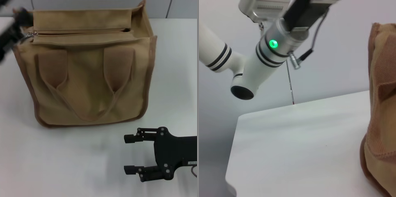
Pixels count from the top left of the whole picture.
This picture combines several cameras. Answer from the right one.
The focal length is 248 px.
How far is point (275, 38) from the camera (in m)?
0.45
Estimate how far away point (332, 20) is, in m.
0.80
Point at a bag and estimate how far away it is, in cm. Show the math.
Location: (385, 115)
Edges: (381, 24), (381, 186)
Size in the image = 186 - 24 = 162 px
True size: about 24.3 cm
Depth = focal length * true size / size in the image = 248 * 24.3 / 162 = 37.2 cm
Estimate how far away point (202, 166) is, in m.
0.88
